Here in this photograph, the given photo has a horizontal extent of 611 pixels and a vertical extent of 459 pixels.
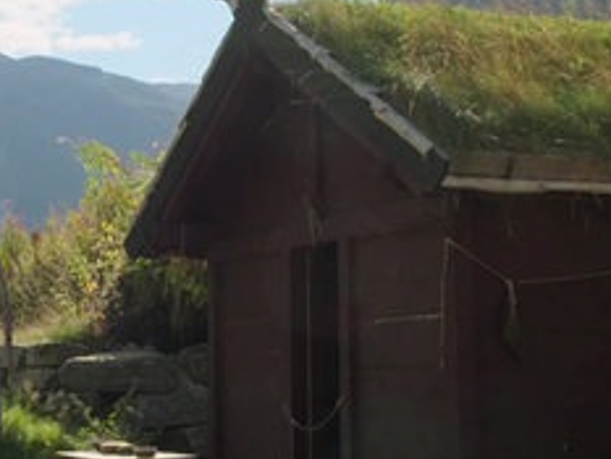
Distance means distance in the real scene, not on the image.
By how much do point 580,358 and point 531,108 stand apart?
64.5 inches

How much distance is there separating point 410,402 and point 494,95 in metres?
2.03

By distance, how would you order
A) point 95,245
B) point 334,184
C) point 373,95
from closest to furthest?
point 373,95
point 334,184
point 95,245

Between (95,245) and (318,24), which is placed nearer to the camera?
(318,24)

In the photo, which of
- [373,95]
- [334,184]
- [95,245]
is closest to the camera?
[373,95]

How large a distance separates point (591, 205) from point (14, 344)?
32.4 feet

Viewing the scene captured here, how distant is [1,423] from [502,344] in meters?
7.27

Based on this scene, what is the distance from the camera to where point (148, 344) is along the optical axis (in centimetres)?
1752

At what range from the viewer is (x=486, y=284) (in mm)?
9094

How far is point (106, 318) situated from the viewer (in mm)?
18043

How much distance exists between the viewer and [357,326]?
397 inches

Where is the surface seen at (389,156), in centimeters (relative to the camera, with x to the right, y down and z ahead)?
(48, -42, 851)

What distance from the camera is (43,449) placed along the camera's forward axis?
1475 cm

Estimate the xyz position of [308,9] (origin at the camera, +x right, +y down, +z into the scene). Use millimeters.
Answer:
(19, -1472, 10019)

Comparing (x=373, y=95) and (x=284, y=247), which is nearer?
(x=373, y=95)

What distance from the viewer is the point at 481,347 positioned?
904 centimetres

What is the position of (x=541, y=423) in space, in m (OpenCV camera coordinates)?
(1.45, 1.19, 9.22)

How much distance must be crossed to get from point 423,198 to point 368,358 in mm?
1396

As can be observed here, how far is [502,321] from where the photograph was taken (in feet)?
29.9

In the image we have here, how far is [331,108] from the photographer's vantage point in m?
9.16

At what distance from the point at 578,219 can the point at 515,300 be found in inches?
29.3

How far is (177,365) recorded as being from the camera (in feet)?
55.7
